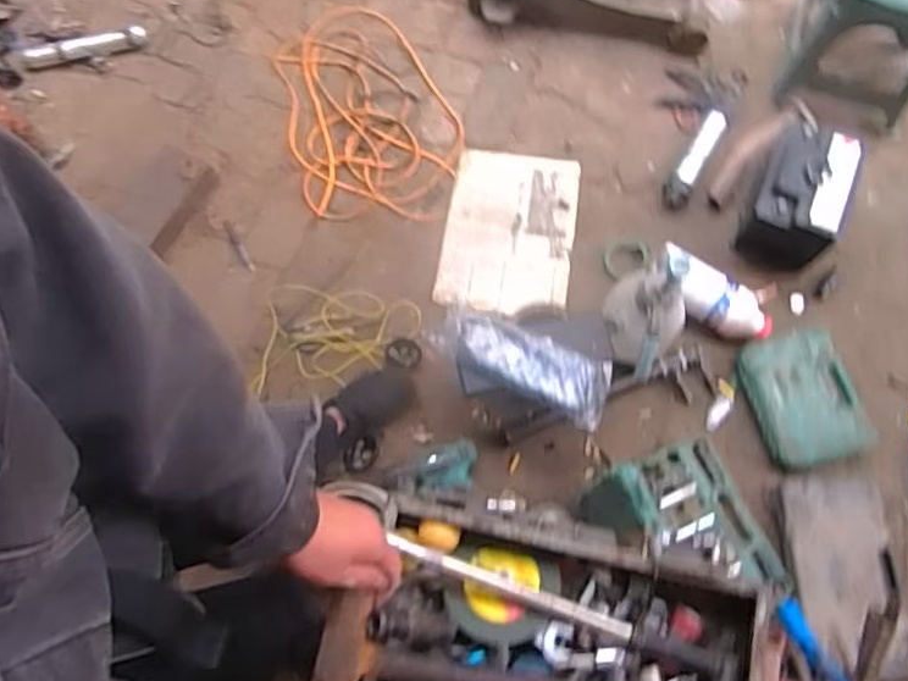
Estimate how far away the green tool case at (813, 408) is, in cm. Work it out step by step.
Endpoints: (773, 334), (830, 465)
True size ~ 27.6 cm
Size in pixels = sqrt((830 - 773)**2 + (465 - 334)**2) = 143 px
Focal length ~ 730 px
Distance = focal length * true size / size in pixels = 730 * 27.6 / 143 = 140.9 cm
